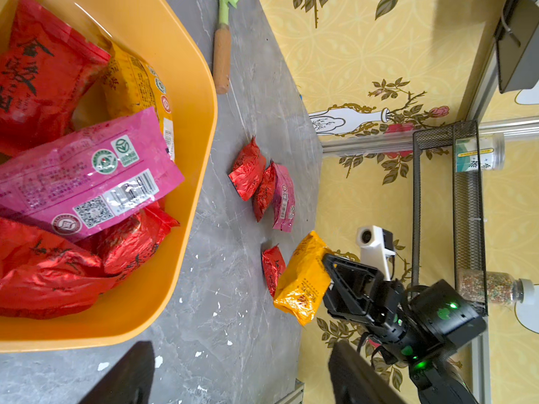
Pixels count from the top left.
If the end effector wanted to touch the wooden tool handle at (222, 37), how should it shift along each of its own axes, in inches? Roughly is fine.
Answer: Left: 1 inch, up: 5 inches, forward: 14 inches.
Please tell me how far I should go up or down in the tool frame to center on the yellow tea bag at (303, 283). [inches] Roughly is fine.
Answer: Move 5 inches down.
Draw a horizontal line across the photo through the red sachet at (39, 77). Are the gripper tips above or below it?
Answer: In the photo, the gripper tips are below the red sachet at (39, 77).
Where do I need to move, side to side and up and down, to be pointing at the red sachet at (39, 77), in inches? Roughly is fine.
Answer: Left: 5 inches, up: 4 inches.
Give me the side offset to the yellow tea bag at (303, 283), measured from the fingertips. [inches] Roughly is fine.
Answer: Right: 3 inches.
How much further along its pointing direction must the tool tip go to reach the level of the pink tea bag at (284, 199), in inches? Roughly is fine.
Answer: 15 inches.
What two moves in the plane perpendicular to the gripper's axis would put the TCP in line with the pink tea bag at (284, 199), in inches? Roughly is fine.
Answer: It's 4 inches right and 4 inches down in the gripper's frame.
